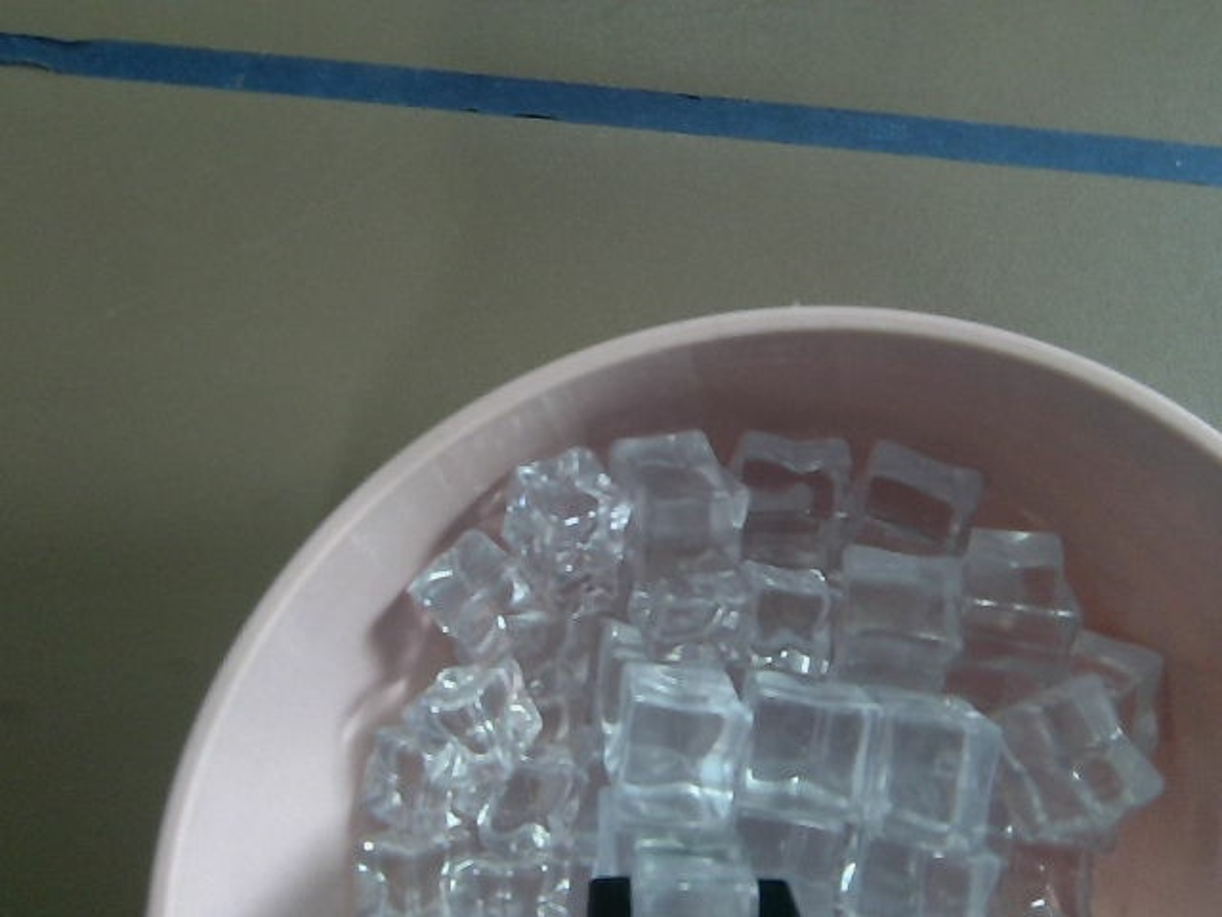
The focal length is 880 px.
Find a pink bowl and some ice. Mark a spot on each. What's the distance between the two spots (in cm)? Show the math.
Pink bowl: at (1083, 453), depth ≈ 15.0 cm
Ice: at (795, 478), depth ≈ 18.3 cm
Gap across the image ≈ 4.3 cm
Depth gap = 18.3 − 15.0 = 3.3 cm
Distance = √(gap across the image² + depth gap²) = √(4.3² + 3.3²) = 5.4 cm
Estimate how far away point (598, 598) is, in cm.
17.8
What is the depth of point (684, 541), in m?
0.178
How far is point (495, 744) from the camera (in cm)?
17.8
